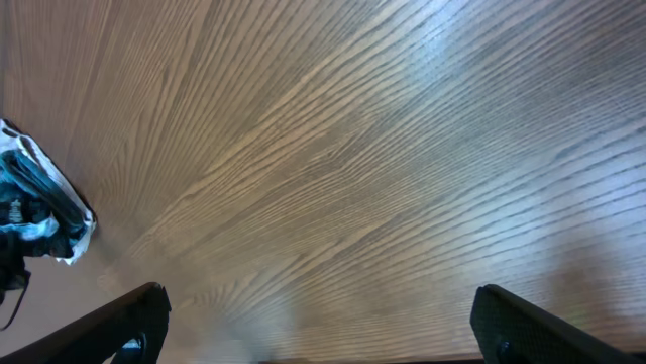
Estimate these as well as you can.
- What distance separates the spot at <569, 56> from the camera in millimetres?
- 208 mm
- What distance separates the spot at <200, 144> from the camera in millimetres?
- 423 mm
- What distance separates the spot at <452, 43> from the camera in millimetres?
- 236 mm
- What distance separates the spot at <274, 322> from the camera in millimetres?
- 559 mm
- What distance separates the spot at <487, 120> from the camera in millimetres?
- 250 mm
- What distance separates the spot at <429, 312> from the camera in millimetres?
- 377 mm
